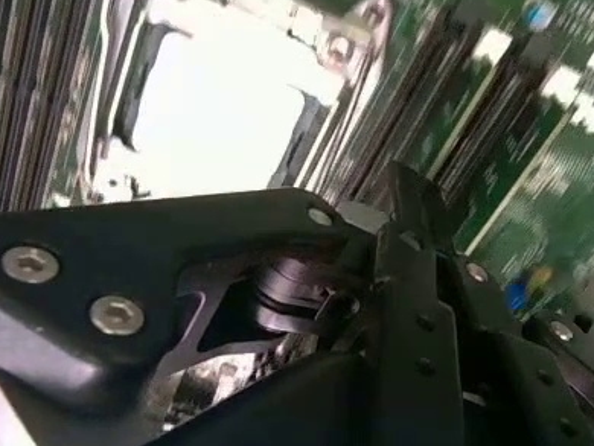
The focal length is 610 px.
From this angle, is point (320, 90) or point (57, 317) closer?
point (57, 317)

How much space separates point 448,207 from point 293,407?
0.404 feet

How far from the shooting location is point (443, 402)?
0.078m

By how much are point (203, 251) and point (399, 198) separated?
0.065 metres

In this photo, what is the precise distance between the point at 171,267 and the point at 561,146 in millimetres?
137

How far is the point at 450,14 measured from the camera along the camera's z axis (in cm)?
15.1

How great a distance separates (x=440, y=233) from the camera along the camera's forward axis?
0.138m

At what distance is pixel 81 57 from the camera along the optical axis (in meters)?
0.184

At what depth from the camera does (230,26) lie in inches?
6.63

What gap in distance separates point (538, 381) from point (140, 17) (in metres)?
0.140

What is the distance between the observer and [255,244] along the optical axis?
0.104m

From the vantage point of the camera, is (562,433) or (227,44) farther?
(227,44)

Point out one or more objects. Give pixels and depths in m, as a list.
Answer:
- socket [221,107]: 0.180 m

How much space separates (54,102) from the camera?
0.634 ft

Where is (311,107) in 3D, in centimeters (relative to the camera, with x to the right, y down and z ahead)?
(0.5, -3.4, 17.7)

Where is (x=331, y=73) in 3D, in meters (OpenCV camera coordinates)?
(0.010, -0.042, 0.172)

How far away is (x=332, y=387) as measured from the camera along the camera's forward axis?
0.084 m

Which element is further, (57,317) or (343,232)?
(343,232)
